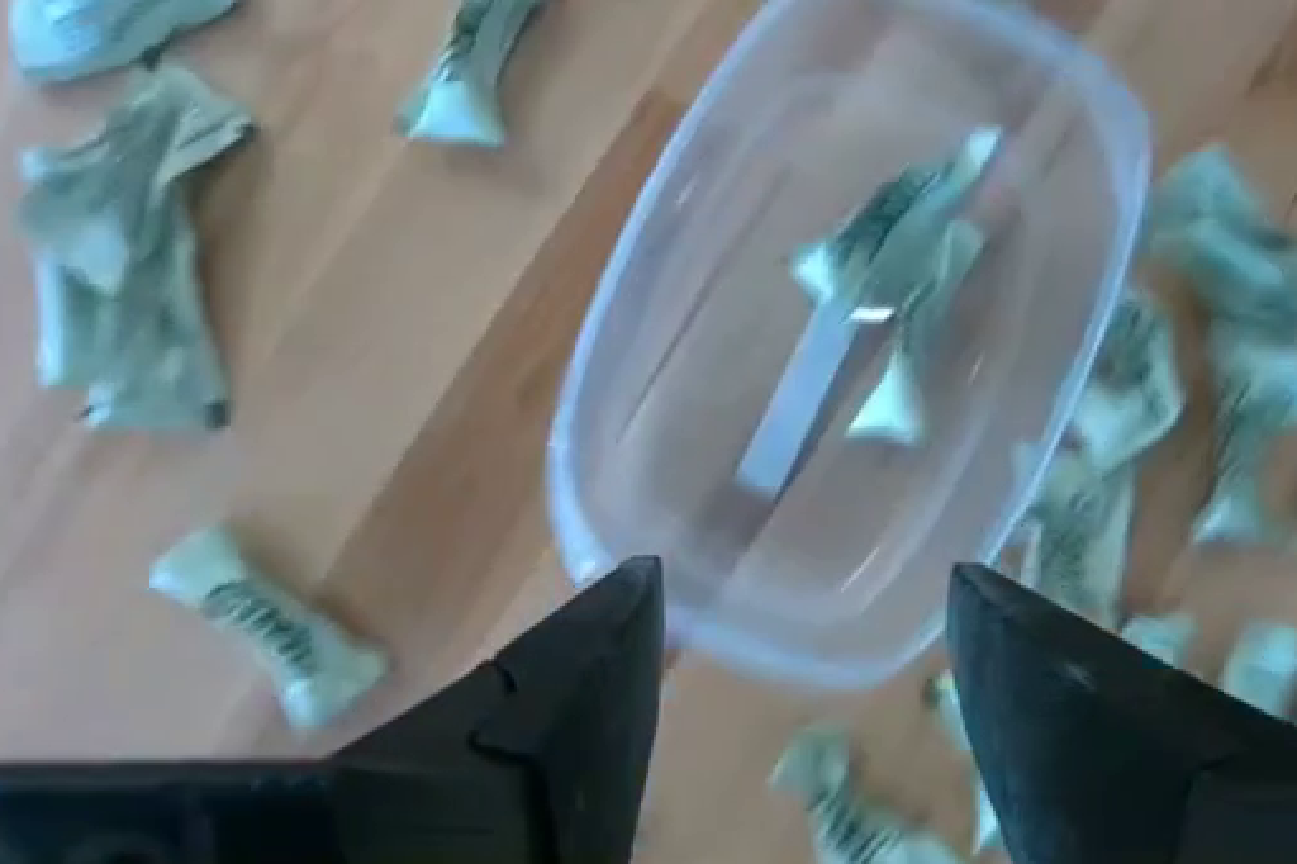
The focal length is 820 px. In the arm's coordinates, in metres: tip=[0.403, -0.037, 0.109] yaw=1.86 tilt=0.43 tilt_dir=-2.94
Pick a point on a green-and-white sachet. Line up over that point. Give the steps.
Green-and-white sachet: pixel (890, 241)
Where the gripper would land: (768, 571)
Offset right in the image ≈ 0.032 m
Offset up in the image ≈ 0.086 m
Image right, in the arm's axes = (cos(yaw), sin(yaw)) = (cos(1.86), sin(1.86)) = (-0.285, 0.958)
Image up, in the arm's axes = (-sin(yaw), cos(yaw)) = (-0.958, -0.285)
Move = offset right * image right + offset up * image up = 0.032 * (-0.285, 0.958) + 0.086 * (-0.958, -0.285) = (-0.092, 0.006) m
New position = tip + move = (0.403, -0.037) + (-0.092, 0.006) = (0.311, -0.031) m
Distance to move = sqrt((-0.092)^2 + 0.006^2) = 0.092 m
Lined up to begin with (within 0.02 m)? 0.092 >= 0.02, so no
